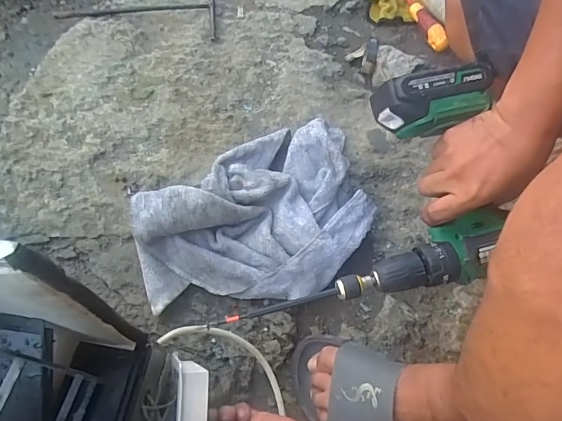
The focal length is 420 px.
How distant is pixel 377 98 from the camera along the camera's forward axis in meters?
0.457

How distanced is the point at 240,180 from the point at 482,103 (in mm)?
302

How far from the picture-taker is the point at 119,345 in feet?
1.334

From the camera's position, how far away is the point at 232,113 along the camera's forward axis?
0.701 m

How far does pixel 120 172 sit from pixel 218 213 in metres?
0.204

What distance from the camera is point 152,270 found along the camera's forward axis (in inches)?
21.86

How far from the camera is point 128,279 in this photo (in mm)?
573

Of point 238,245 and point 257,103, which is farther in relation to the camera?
point 257,103

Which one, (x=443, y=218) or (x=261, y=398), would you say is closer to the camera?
(x=443, y=218)

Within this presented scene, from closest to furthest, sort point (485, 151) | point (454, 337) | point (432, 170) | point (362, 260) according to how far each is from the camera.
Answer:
point (485, 151), point (432, 170), point (454, 337), point (362, 260)

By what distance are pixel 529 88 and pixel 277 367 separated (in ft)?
1.363

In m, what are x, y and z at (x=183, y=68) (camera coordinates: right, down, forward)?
(-0.171, -0.250, 0.740)

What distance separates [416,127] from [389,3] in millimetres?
500

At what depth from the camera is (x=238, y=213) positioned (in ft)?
1.819

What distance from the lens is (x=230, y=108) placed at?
27.81 inches

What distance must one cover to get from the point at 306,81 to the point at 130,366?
53.1 centimetres

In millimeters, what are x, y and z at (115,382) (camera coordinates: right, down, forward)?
(-154, 160, 392)

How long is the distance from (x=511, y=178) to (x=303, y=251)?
9.99 inches

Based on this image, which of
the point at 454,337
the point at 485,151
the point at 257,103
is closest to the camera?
the point at 485,151

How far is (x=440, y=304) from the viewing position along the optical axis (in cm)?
58.1

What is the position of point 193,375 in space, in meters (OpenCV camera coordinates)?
(-0.088, 0.166, 0.423)

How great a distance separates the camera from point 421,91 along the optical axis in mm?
421

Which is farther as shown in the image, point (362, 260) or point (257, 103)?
point (257, 103)
